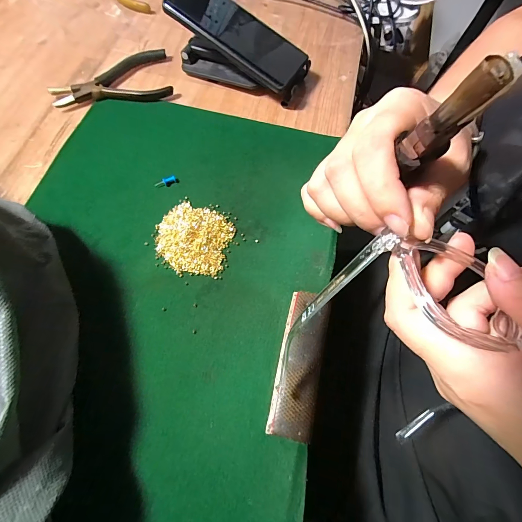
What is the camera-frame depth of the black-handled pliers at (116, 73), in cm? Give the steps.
Edge pixels: (57, 108), (172, 86)
Actual span parallel to the image plane ≈ 14.4 cm
Span in the image = sqrt((172 - 57)^2 + (108 - 86)^2) = 117 px
Focal length ≈ 300 px
Distance = focal length * actual span / span in the image = 300 * 14.4 / 117 = 36.9 cm
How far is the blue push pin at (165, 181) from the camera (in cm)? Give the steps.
Edge pixels: (154, 186), (178, 178)
Actual span parallel to the image plane ≈ 2.6 cm
Span in the image = sqrt((178 - 154)^2 + (186 - 178)^2) = 25 px
Distance = focal length * actual span / span in the image = 300 * 2.6 / 25 = 31.2 cm
